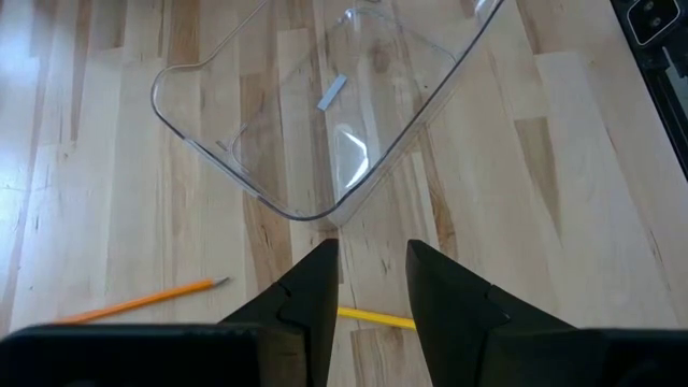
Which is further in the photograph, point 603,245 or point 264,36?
point 264,36

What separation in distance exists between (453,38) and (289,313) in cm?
38.5

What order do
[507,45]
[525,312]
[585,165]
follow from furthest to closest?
[507,45] > [585,165] > [525,312]

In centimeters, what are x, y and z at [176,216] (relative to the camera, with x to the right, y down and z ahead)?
(-16.5, 2.0, 33.7)

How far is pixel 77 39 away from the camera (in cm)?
40.7

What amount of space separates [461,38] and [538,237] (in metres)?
0.221

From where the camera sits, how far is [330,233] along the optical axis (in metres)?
0.323

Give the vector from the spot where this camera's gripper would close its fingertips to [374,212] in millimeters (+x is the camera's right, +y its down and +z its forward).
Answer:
(16, -4, 216)

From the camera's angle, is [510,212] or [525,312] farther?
[510,212]

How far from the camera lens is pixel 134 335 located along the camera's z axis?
0.034m

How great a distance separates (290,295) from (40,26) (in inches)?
21.51

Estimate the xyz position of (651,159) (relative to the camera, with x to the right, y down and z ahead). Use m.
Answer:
(0.285, -0.034, 0.321)

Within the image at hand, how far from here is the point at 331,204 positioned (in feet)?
1.086

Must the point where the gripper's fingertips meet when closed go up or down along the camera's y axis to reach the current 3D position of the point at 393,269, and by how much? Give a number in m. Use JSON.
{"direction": "down", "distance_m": 0.046}

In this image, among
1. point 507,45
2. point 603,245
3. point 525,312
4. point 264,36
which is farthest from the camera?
point 264,36

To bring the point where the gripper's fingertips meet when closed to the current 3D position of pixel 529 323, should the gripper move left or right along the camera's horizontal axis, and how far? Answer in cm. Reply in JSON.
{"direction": "right", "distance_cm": 2.1}

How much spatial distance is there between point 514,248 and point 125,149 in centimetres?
39.6

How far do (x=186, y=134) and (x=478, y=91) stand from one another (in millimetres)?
305

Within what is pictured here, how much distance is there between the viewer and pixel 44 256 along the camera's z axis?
1.098 feet

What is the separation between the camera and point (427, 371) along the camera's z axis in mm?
285

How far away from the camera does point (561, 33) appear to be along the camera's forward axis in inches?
14.36

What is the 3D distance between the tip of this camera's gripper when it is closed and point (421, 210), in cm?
22.1

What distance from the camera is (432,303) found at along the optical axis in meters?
0.083

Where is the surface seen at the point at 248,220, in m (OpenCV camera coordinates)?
(-0.093, 0.023, 0.331)

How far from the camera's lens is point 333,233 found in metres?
0.323

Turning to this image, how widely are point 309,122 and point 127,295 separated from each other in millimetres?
238
